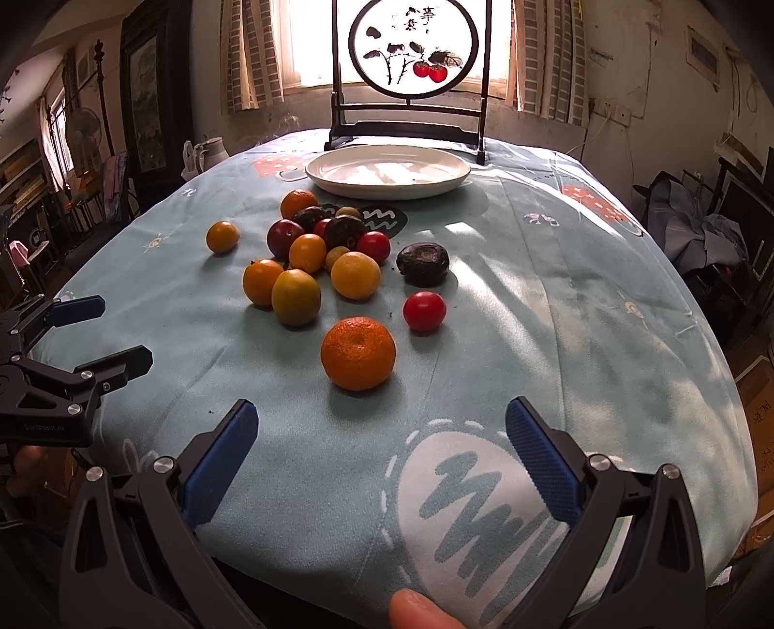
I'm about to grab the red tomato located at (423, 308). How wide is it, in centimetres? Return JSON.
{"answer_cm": 3.0}
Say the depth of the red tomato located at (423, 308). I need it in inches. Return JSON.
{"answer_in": 8.0}
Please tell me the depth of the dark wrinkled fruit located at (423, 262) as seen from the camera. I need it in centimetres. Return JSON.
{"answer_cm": 24.4}
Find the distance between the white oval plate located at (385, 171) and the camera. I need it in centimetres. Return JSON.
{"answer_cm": 45.8}
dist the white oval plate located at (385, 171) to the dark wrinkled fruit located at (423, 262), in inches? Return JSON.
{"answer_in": 11.5}
